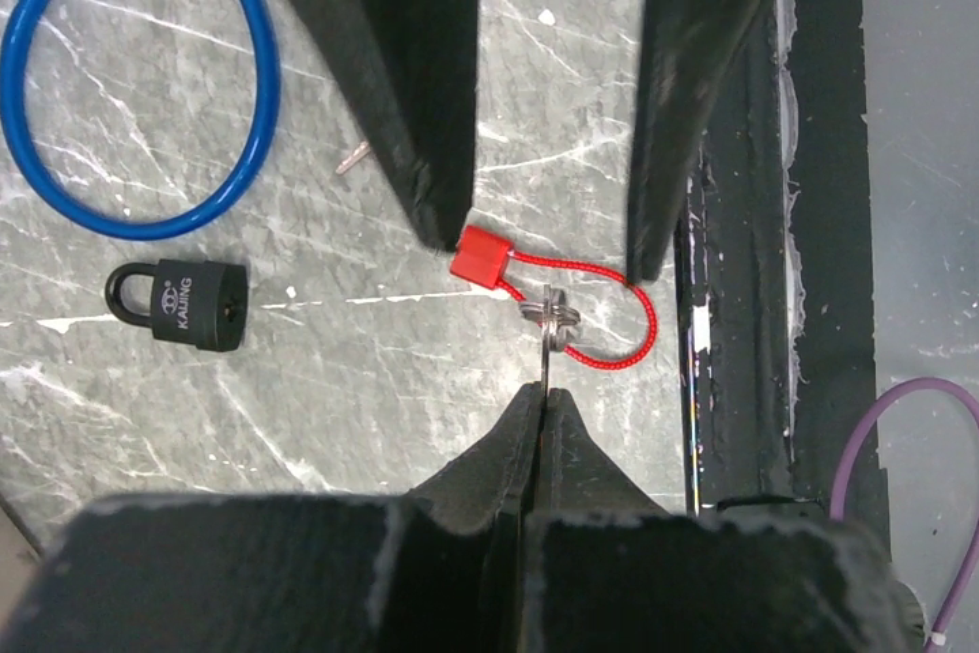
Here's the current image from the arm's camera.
- Would the black padlock make it through a 7 centimeters-wide passage? Answer yes or no.
- yes
- real length of the black padlock? Report lengths in cm. Round it.
- Around 9 centimeters, longest side.
- Distance of the black padlock from the lens? Report lengths in cm. Round it.
- It's about 36 centimeters away.
- What's the z-distance of the thin key located at 352,159 from the camera? Report lengths in cm. Round it.
- Approximately 38 centimeters.
